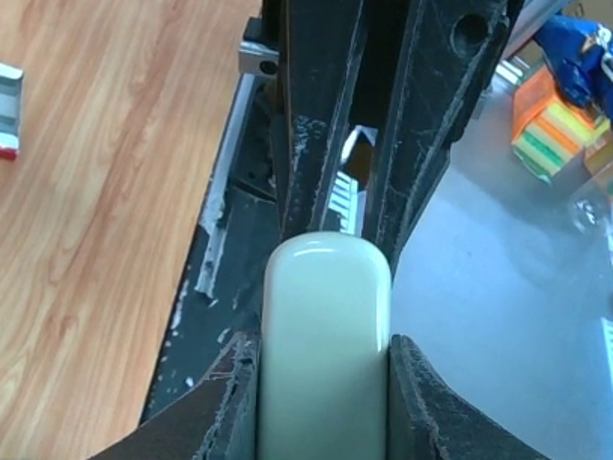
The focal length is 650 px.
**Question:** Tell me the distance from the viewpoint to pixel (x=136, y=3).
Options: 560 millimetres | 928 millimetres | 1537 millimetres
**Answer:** 560 millimetres

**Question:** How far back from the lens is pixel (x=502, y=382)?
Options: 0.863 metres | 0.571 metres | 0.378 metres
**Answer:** 0.571 metres

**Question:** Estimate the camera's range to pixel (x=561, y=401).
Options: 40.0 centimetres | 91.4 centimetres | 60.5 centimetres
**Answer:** 60.5 centimetres

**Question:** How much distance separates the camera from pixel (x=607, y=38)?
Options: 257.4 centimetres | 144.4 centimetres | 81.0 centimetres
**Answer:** 81.0 centimetres

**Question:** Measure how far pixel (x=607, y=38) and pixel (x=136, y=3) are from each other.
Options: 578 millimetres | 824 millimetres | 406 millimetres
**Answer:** 578 millimetres

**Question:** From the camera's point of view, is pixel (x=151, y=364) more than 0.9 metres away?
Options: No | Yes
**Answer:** No

